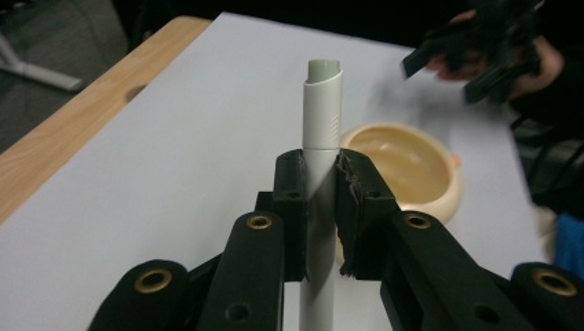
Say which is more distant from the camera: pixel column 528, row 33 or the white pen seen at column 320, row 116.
pixel column 528, row 33

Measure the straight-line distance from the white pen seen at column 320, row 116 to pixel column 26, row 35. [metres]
2.257 m

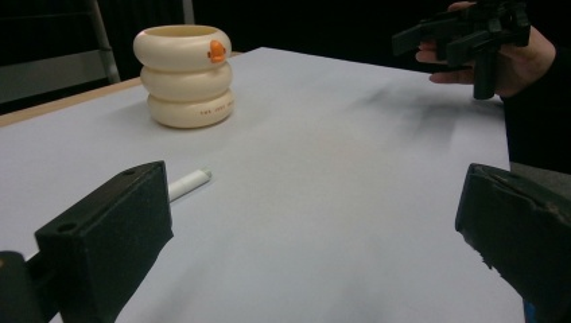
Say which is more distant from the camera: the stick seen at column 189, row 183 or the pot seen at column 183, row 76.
the pot

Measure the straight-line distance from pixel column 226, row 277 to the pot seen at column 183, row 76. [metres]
0.218 m

